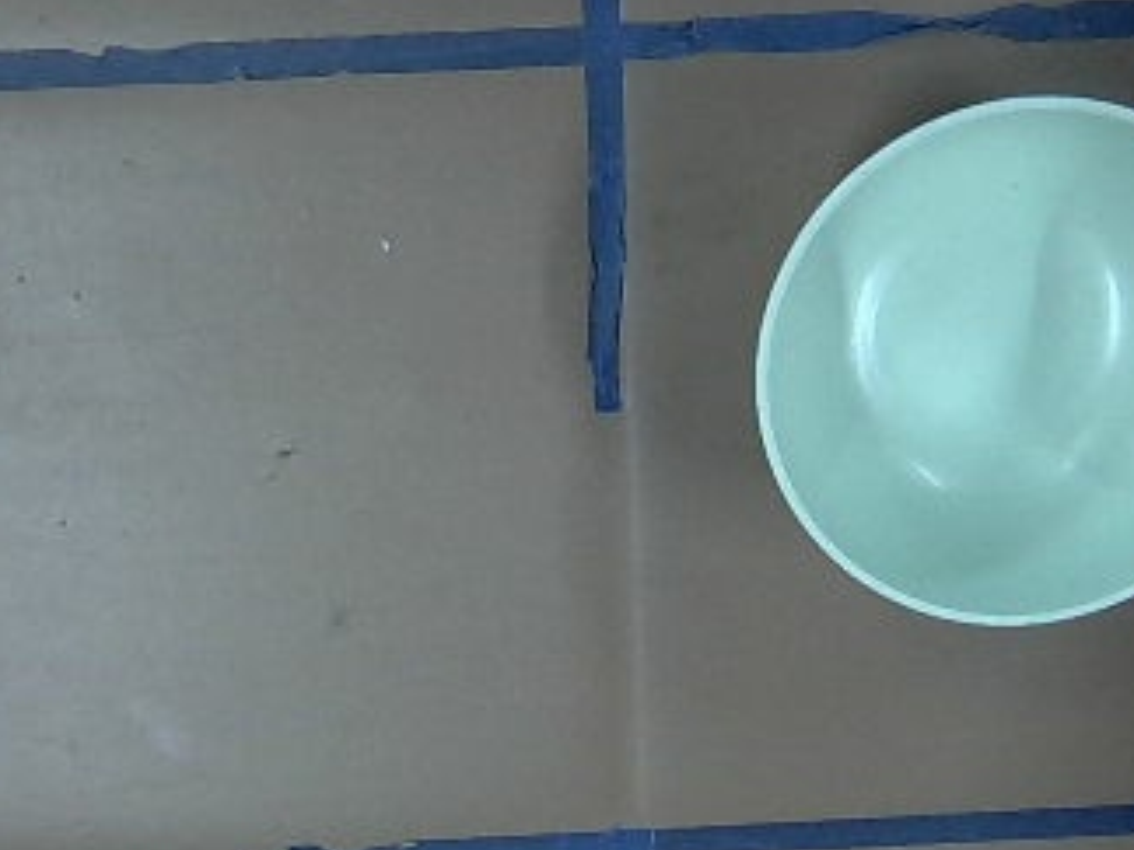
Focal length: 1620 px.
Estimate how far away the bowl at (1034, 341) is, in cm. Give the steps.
Actual size ≈ 13.8 cm
Edge pixels: (1027, 99), (1027, 624)
Size in pixels = 624 − 99 = 525 px
Distance = focal length × actual size / size in pixels = 1620 × 13.8 / 525 = 42.6 cm
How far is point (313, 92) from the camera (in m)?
0.430
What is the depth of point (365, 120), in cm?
43.3
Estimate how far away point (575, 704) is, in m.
0.480
